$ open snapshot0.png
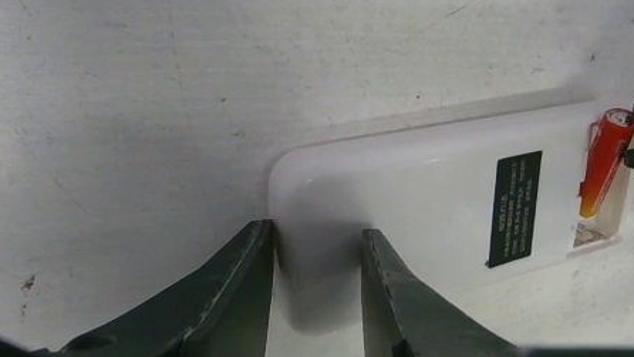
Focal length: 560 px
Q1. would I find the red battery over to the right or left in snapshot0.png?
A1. right

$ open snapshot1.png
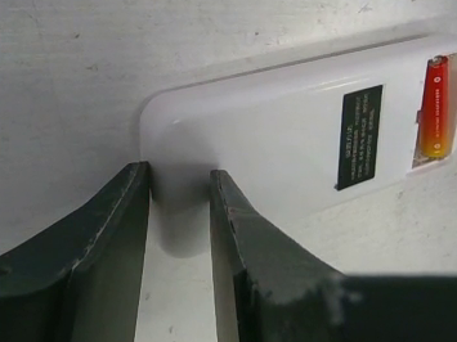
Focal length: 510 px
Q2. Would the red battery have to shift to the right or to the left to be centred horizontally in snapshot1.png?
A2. left

